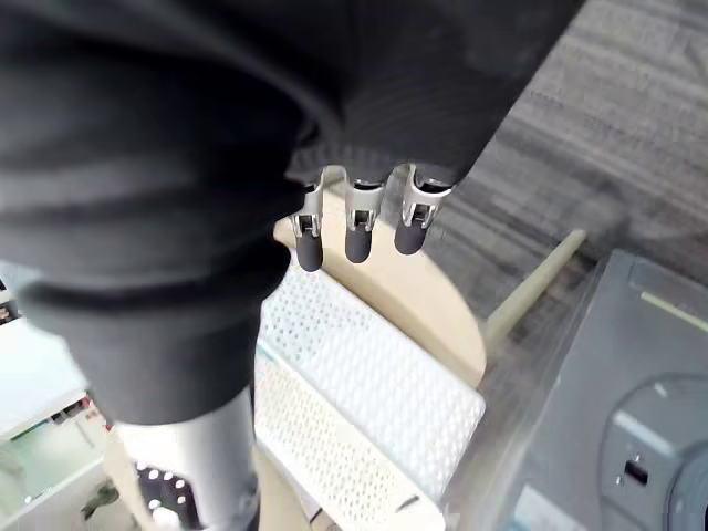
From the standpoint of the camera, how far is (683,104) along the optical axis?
0.42 m

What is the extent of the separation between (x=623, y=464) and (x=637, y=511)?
38 millimetres

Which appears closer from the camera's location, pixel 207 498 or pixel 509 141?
pixel 207 498

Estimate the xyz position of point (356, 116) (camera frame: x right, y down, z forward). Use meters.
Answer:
(0.002, -0.031, 0.064)

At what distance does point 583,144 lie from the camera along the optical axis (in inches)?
20.00

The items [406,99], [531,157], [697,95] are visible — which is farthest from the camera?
[531,157]

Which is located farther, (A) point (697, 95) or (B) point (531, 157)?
(B) point (531, 157)

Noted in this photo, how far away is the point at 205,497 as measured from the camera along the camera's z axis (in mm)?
74

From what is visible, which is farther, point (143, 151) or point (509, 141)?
point (509, 141)

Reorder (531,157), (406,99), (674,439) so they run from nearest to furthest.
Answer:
(406,99) < (674,439) < (531,157)

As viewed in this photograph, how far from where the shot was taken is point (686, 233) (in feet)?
1.55

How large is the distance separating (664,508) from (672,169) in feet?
1.41

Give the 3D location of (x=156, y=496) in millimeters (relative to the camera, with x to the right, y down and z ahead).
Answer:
(-41, 47, 71)

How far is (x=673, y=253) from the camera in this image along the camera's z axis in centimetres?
49.2

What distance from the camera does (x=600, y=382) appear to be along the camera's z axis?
0.35 meters

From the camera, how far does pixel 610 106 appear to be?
0.47 meters

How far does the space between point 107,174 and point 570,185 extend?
653 millimetres

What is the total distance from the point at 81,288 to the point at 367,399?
1.076ft

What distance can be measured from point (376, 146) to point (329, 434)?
51.9 cm

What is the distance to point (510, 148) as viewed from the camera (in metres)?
0.58

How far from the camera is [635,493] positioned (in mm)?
278

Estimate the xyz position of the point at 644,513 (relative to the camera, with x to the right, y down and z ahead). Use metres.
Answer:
(0.247, 0.195, 0.267)

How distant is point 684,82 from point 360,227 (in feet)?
1.79
